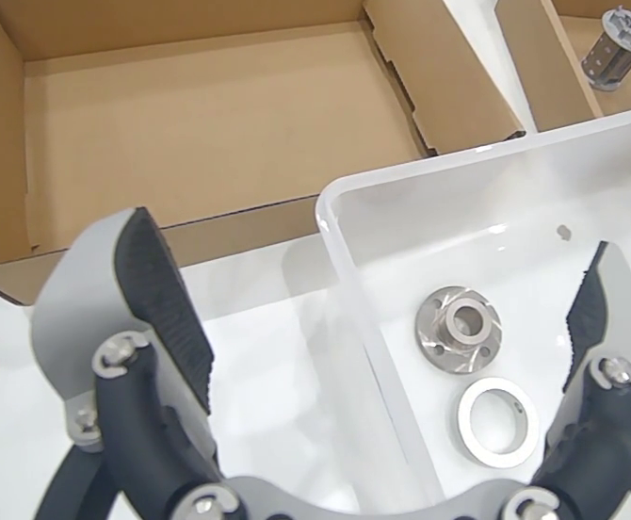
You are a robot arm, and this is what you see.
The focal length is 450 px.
(1) Depth-wise, the surface at <247, 81> or the surface at <598, 432>: which comes first?
A) the surface at <598, 432> B) the surface at <247, 81>
Solution: A)
(2) In the actual world, the surface at <238, 503> is how far from the surface at <598, 432>?
A) 6 cm B) 9 cm C) 4 cm D) 2 cm
Solution: A)
(3) the depth at the surface at <238, 503>?
A) 32 cm B) 15 cm C) 7 cm D) 71 cm
Solution: C)
(4) How far into the scene is the surface at <243, 232>, counting from the camera?
A) 28 cm B) 200 cm C) 104 cm D) 54 cm
Solution: A)
(5) How far does the camera sit from the surface at <318, 457>?
A) 57 cm B) 27 cm
Solution: B)
